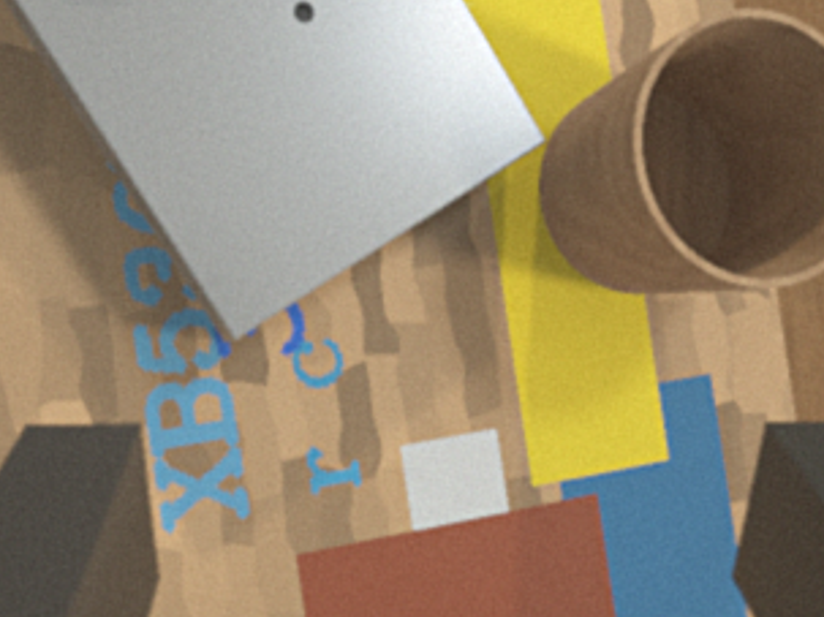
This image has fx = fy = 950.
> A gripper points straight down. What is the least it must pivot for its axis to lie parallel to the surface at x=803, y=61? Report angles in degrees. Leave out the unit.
1
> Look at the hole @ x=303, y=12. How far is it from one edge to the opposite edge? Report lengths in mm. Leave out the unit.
5
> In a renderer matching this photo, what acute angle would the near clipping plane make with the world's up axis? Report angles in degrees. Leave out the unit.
73
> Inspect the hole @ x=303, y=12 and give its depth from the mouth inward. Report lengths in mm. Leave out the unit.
5
